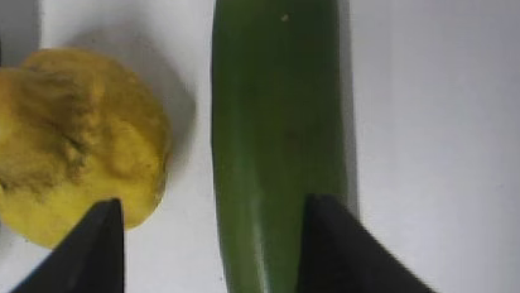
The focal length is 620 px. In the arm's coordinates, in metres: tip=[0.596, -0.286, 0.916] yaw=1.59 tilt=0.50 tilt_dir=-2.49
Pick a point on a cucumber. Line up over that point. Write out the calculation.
Cucumber: pixel (274, 145)
Where the gripper would land: (283, 180)
Gap right in the picture ≈ -0.003 m
Gap up in the picture ≈ 0.011 m
Picture right, in the arm's axes = (cos(yaw), sin(yaw)) = (cos(1.59), sin(1.59)) = (-0.019, 1.000)
Picture up, in the arm's axes = (-sin(yaw), cos(yaw)) = (-1.000, -0.019)
Move = gap right * picture right + gap up * picture up = -0.003 * (-0.019, 1.000) + 0.011 * (-1.000, -0.019) = (-0.011, -0.003) m
Target = tip + move = (0.596, -0.286) + (-0.011, -0.003) = (0.585, -0.289) m
Distance to move = sqrt((-0.011)^2 + (-0.003)^2) = 0.011 m
Lined up before the move (within 0.02 m)? 0.011 < 0.02, so yes
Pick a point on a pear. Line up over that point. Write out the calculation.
Pear: pixel (67, 145)
Where the gripper would land: (283, 180)
Gap right in the picture ≈ -0.066 m
Gap up in the picture ≈ 0.011 m
Picture right, in the arm's axes = (cos(yaw), sin(yaw)) = (cos(1.59), sin(1.59)) = (-0.019, 1.000)
Picture up, in the arm's axes = (-sin(yaw), cos(yaw)) = (-1.000, -0.019)
Move = gap right * picture right + gap up * picture up = -0.066 * (-0.019, 1.000) + 0.011 * (-1.000, -0.019) = (-0.010, -0.066) m
Target = tip + move = (0.596, -0.286) + (-0.010, -0.066) = (0.586, -0.352) m
Distance to move = sqrt((-0.010)^2 + (-0.066)^2) = 0.067 m
Lined up before the move (within 0.02 m)? 0.067 >= 0.02, so no
